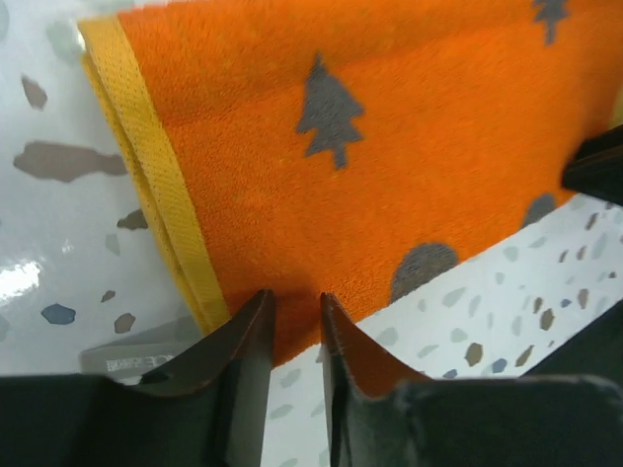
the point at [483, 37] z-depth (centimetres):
16
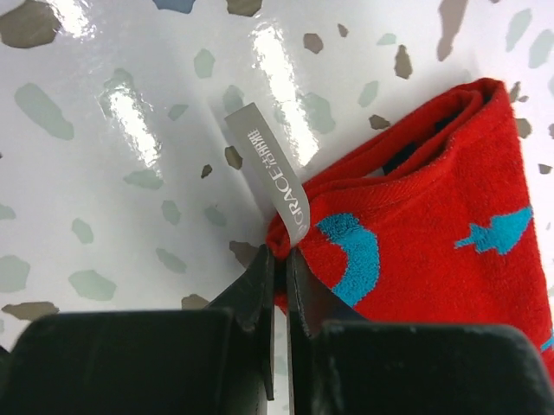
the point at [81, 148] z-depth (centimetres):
13
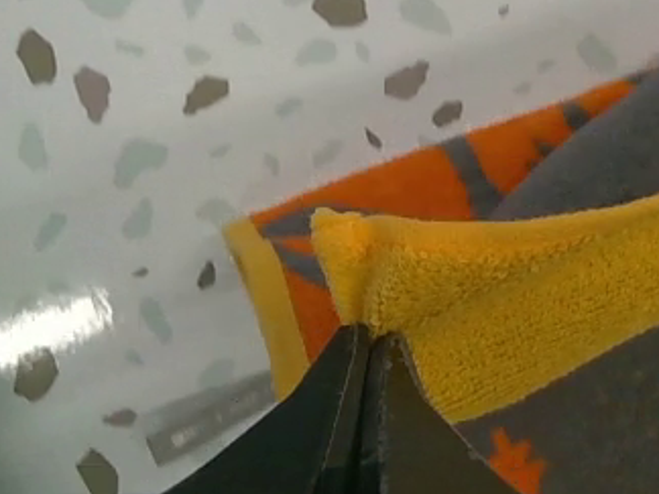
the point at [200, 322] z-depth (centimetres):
30
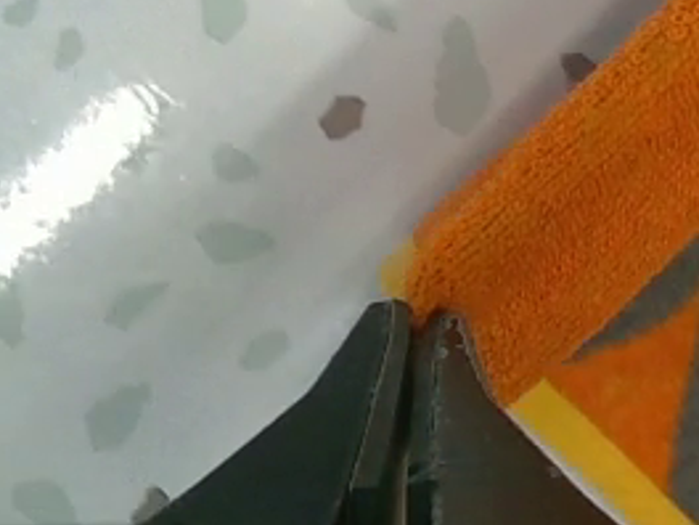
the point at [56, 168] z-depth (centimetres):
22
